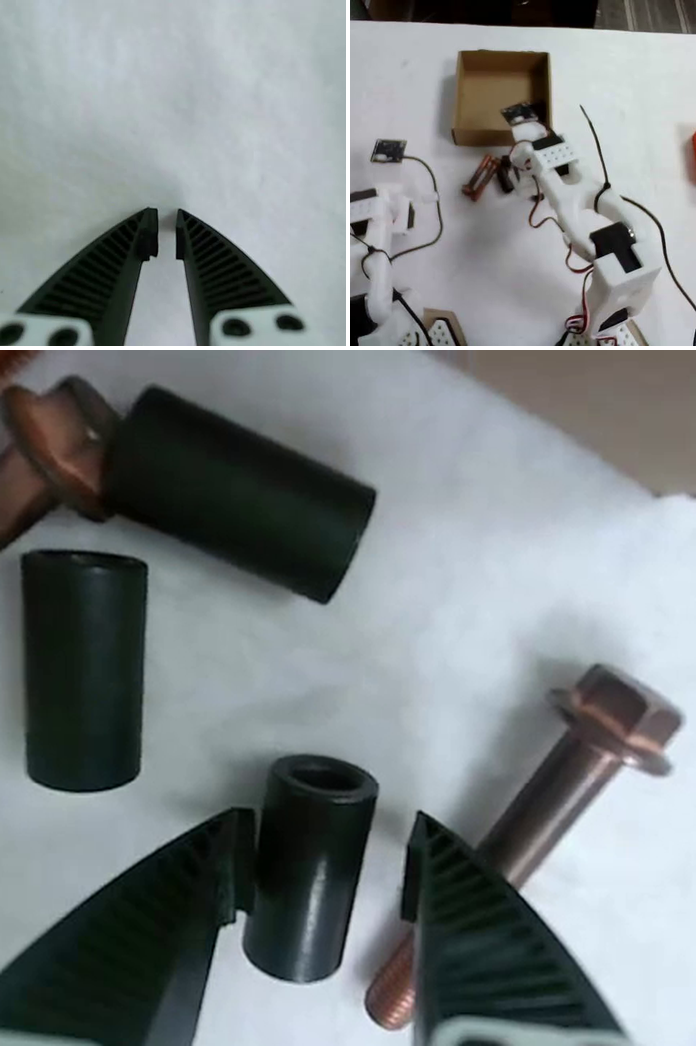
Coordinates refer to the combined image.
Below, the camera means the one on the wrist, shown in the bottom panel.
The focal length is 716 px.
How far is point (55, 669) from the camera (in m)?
0.10
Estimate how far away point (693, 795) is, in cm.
12.0
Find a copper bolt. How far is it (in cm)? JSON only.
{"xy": [555, 812], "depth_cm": 11.4}
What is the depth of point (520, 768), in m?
0.12
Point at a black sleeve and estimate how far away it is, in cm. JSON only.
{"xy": [313, 884], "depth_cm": 11.5}
